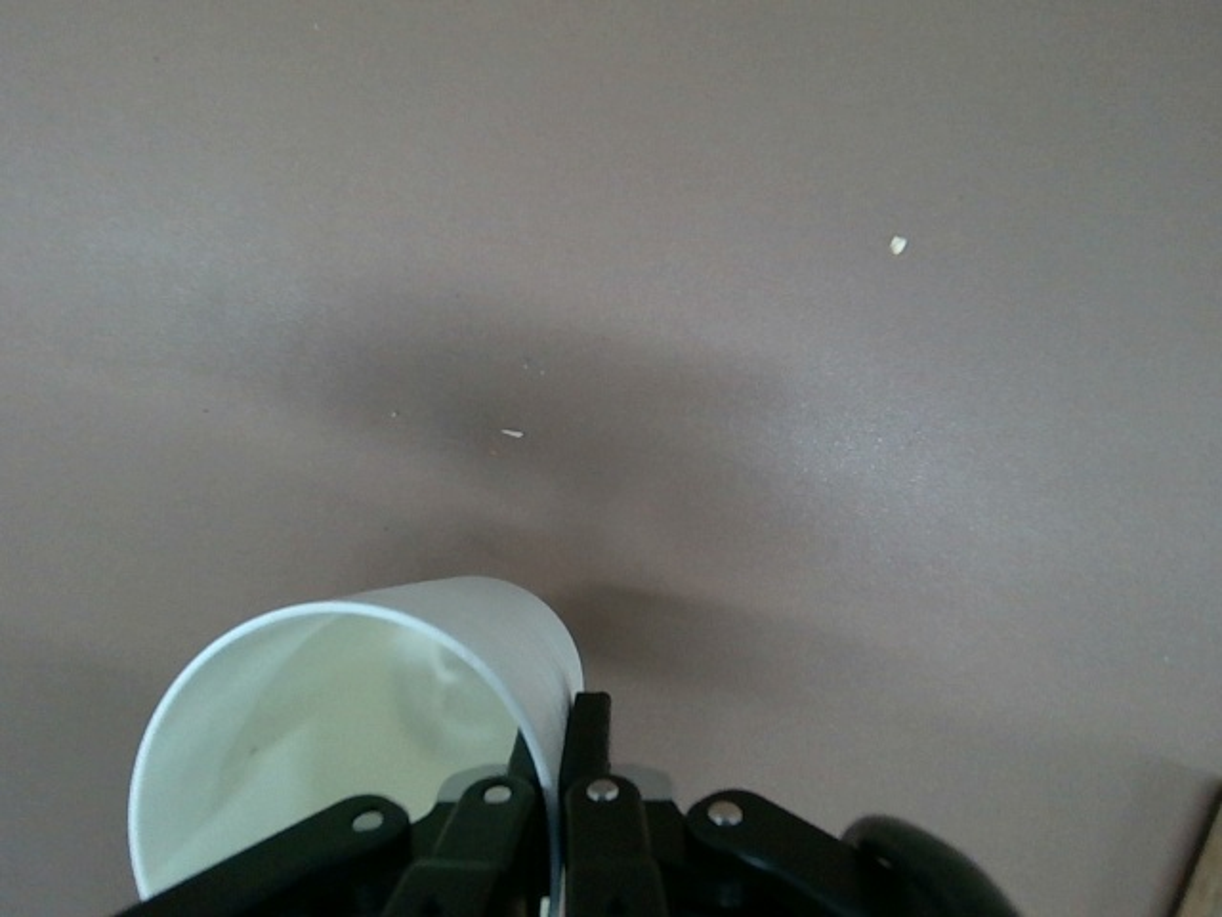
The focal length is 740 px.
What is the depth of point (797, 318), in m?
0.219
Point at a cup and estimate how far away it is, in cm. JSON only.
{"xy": [384, 692], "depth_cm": 20.4}
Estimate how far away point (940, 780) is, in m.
0.219
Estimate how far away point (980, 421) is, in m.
0.214
